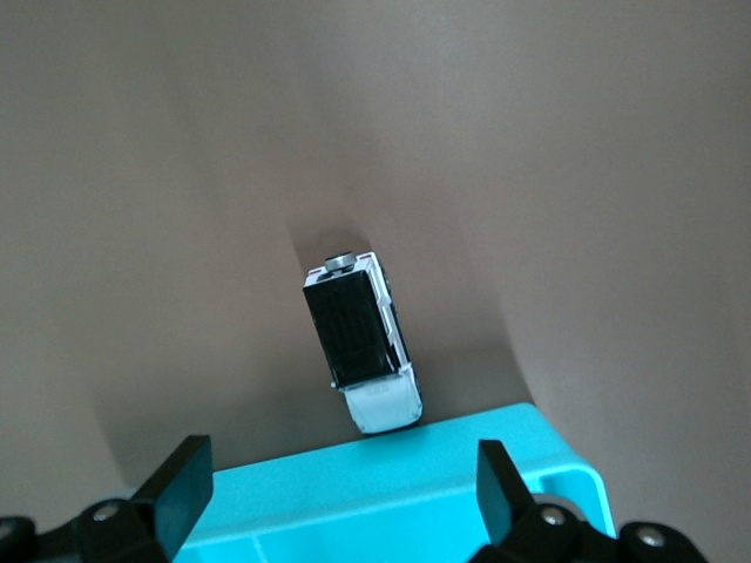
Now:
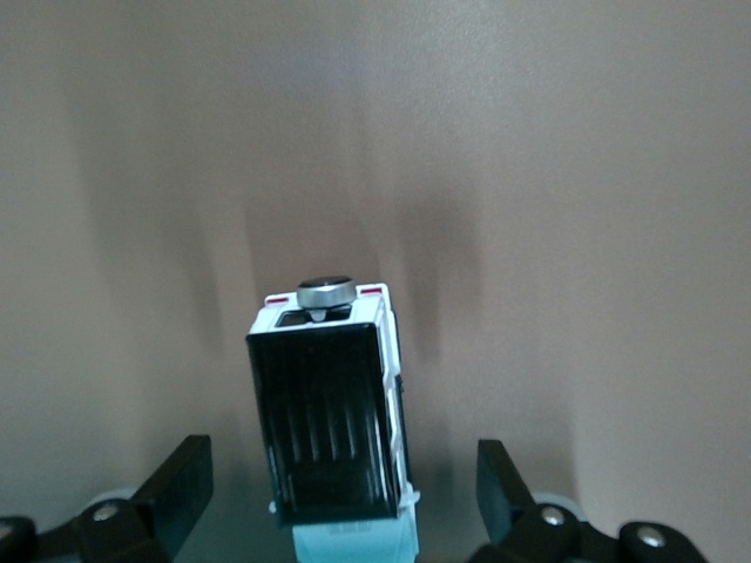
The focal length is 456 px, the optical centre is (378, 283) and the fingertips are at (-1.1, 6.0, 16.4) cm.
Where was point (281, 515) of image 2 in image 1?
[337, 382]
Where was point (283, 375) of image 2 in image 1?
[326, 306]
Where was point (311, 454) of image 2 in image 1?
[346, 344]
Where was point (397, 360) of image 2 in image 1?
[387, 294]
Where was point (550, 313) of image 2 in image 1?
[480, 258]
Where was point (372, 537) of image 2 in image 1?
[391, 394]
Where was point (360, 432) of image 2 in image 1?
[369, 329]
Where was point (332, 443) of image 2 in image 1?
[356, 337]
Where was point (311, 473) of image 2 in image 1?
[348, 354]
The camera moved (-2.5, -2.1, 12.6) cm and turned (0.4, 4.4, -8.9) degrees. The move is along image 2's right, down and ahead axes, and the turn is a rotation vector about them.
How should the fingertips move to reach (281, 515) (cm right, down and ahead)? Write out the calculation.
Same point in image 1: (337, 382)
Lens distortion: small
Corrected for the turn = (337, 382) rotated by (-0.4, -4.4, 8.9) degrees = (286, 376)
Shift in y = 376 - 515 = -139 px
Pixels from centre = 376 - 283 = 93 px
Depth = (focal length * move down - pixels from centre * move ahead) / shift = (456 * (-2.1) - 93 * 12.6) / (-139) = (-957.6 - 1171.8) / (-139) = -2129.4 / (-139) = 15.3 cm
Right of the camera = (x - centre x) * depth / focal length = (281 - 378) * 15.3 / 456 = -3.3 cm
Down from the camera = (y - centre y) * depth / focal length = (515 - 283) * 15.3 / 456 = 7.8 cm
Offset = (right, down, depth) - fingertips = (-3.3, 7.8, 15.3) - (-1.1, 6.0, 16.4) = (-2.2, 1.8, -1.1) cm
Would closing now pinch that exact spot? maybe
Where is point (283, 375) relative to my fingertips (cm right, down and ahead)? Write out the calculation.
Same point in image 1: (326, 306)
Lens distortion: small
Corrected for the turn = (326, 306) rotated by (-0.4, -4.4, 8.9) degrees = (287, 298)
Shift in y = 298 - 375 = -77 px
Pixels from centre = 298 - 283 = 15 px
Depth = (focal length * move down - pixels from centre * move ahead) / shift = (456 * (-2.1) - 15 * 12.6) / (-77) = (-957.6 - 189) / (-77) = -1146.6 / (-77) = 14.9 cm
Right of the camera = (x - centre x) * depth / focal length = (283 - 378) * 14.9 / 456 = -3.1 cm
Down from the camera = (y - centre y) * depth / focal length = (375 - 283) * 14.9 / 456 = 3.0 cm
Offset = (right, down, depth) - fingertips = (-3.1, 3.0, 14.9) - (-1.1, 6.0, 16.4) = (-2.0, -3.0, -1.5) cm
Would closing now pinch that exact spot? no
